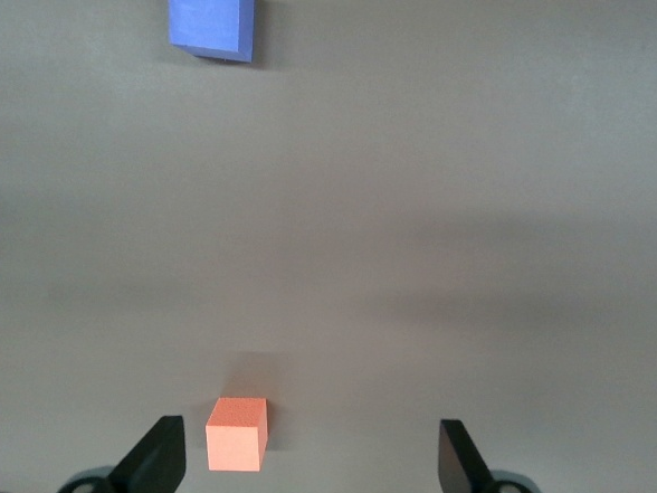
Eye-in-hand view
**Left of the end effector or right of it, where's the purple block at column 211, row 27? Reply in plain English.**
To bring the tool in line with the purple block at column 211, row 27, nudge it left.

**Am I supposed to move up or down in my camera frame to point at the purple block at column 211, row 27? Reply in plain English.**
To line up on the purple block at column 211, row 27, the camera view shows the gripper should go up.

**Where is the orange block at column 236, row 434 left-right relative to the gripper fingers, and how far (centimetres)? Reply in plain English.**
The lateral offset of the orange block at column 236, row 434 from the gripper fingertips is 11.2 cm left.

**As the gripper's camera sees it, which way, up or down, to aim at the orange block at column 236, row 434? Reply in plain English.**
For pointing at the orange block at column 236, row 434, the required shift in the wrist image is down.

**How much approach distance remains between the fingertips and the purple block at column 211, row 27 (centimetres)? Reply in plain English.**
Moving straight along its axis, the tool tip reaches the level of the purple block at column 211, row 27 after 23.5 cm.

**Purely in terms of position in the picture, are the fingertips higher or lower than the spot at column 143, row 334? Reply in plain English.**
In the picture, the fingertips appear lower than the spot at column 143, row 334.

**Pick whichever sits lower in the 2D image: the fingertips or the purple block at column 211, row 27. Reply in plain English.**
The fingertips are lower in the 2D image.

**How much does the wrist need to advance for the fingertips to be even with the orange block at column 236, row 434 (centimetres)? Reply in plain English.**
The orange block at column 236, row 434 lies ahead of the gripper tips, along the gripper axis, by 31.8 cm.

